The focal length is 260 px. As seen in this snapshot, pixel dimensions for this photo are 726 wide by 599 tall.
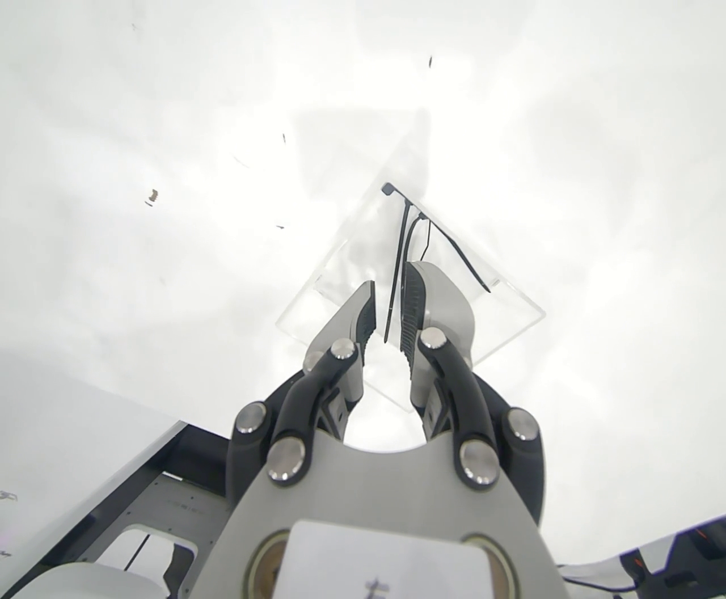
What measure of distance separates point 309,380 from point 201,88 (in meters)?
0.151

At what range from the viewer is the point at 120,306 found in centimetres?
19.2

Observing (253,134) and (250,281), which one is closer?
(253,134)

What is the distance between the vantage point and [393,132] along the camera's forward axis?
0.125 m

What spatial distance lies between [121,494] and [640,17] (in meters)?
0.795

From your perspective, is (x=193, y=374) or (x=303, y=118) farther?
(x=193, y=374)

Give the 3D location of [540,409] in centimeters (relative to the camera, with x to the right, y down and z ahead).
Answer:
(12.1, 10.1, 19.6)

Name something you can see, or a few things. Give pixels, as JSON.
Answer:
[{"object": "clear plate", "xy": [510, 318]}]

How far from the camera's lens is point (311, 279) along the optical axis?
167 mm

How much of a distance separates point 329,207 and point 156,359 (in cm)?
20.7

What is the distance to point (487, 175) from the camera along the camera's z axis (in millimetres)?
130

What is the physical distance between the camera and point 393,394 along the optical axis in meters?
0.207

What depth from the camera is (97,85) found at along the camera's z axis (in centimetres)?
12.9

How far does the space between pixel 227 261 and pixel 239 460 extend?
5.44 inches

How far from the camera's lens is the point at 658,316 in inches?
6.01

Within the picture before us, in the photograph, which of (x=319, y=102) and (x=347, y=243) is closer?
(x=319, y=102)

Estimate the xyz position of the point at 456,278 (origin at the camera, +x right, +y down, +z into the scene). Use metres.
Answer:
(0.045, -0.001, 0.157)

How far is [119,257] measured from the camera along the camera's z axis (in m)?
0.173
